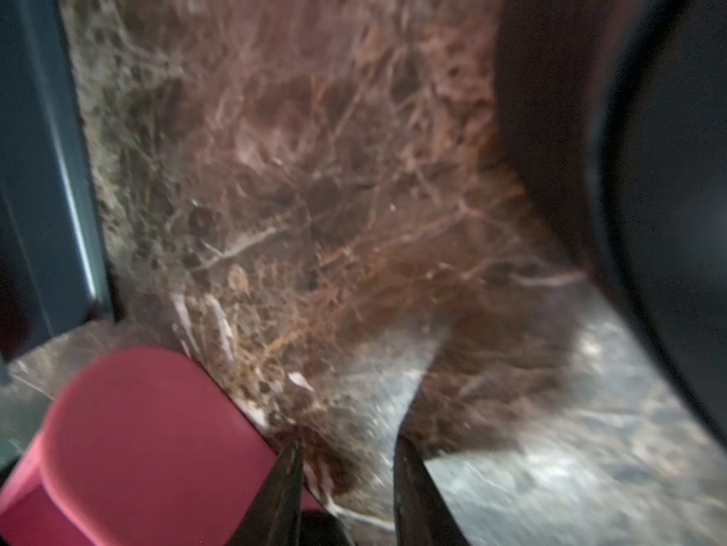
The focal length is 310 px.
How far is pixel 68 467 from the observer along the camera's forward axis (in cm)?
7.0

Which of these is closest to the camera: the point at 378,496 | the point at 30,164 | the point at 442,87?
the point at 442,87

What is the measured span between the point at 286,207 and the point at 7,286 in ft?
0.292

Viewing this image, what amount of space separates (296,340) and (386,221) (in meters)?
0.046

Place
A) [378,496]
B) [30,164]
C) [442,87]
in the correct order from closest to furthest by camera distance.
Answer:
[442,87] → [30,164] → [378,496]

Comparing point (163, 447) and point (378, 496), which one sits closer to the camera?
point (163, 447)

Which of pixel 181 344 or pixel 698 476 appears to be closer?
pixel 698 476

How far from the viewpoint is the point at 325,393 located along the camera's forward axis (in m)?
0.096

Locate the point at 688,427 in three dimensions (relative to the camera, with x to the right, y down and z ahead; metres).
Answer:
(0.065, 0.029, 0.065)

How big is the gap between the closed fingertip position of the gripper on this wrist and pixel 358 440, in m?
0.007

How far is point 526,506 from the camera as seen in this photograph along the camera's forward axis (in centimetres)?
8.7

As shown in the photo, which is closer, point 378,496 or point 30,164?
point 30,164

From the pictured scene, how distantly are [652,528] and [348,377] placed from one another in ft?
0.265

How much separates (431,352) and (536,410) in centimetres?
2.7

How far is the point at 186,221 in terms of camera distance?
3.47 inches

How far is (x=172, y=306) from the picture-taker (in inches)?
4.15

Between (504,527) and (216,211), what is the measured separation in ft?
0.397

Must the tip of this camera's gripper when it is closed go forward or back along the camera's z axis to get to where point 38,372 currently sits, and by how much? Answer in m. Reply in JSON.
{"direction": "forward", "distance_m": 0.078}

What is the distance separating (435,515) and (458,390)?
0.027 metres

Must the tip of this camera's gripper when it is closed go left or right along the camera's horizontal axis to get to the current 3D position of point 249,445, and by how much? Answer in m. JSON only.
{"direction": "left", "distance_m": 0.037}

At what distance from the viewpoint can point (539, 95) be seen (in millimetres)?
52

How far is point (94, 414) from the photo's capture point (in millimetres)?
80

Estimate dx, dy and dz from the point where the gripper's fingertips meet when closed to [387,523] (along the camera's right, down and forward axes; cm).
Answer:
(1.4, 3.4, 1.8)

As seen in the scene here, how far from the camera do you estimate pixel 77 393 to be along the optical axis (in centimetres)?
8.0

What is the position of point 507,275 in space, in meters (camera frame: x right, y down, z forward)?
(0.030, 0.001, 0.065)

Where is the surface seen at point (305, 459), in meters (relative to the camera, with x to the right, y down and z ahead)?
(-0.022, 0.066, 0.114)

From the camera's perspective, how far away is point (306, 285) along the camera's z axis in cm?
8.3
